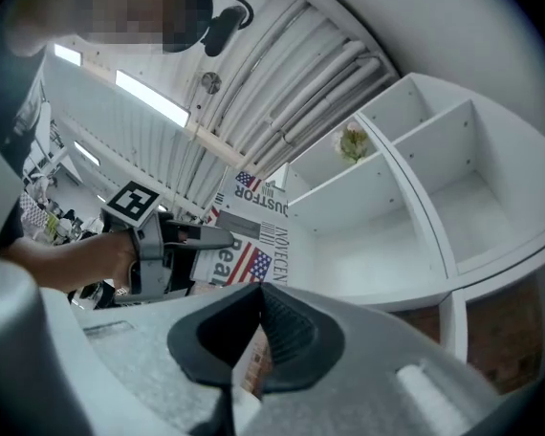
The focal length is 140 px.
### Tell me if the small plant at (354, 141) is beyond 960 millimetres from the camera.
no

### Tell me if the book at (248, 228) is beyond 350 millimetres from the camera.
no

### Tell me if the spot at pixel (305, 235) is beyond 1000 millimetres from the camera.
no

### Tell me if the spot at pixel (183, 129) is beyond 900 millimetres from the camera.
yes

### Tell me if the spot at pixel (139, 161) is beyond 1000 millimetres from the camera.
yes

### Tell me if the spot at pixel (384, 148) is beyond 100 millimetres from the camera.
yes

